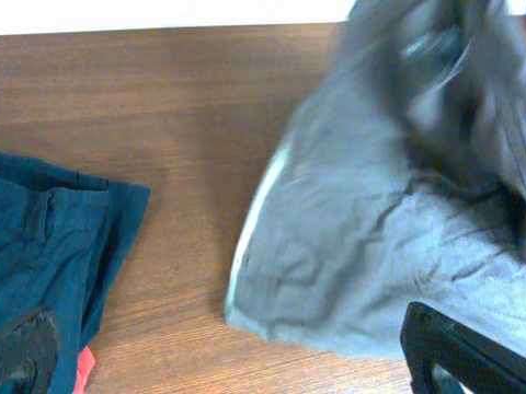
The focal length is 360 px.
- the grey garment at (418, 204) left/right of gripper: Right.
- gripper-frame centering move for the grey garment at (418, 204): Right: 23.4 cm and down: 13.2 cm.
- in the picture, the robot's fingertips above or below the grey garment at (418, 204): Below.
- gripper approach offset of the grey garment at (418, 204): 32.9 cm.
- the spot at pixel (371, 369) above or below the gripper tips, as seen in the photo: Below.
